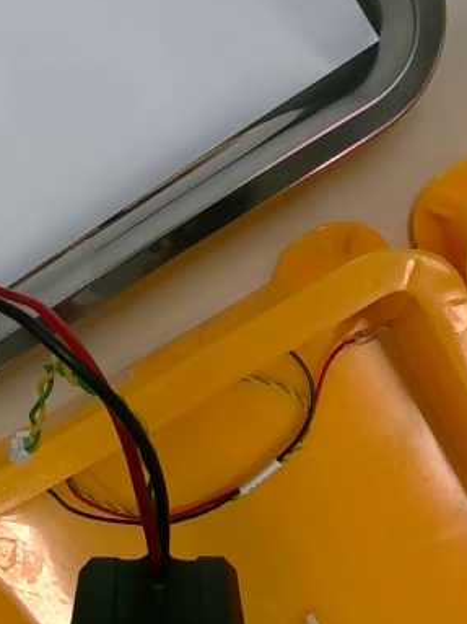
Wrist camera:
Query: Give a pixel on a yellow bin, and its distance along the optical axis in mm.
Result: (270, 315), 210mm
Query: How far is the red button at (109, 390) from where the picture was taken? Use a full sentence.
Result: I can't find the red button in this picture.
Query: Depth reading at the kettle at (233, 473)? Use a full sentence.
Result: I'd need a view that shows the kettle, and this one doesn't.
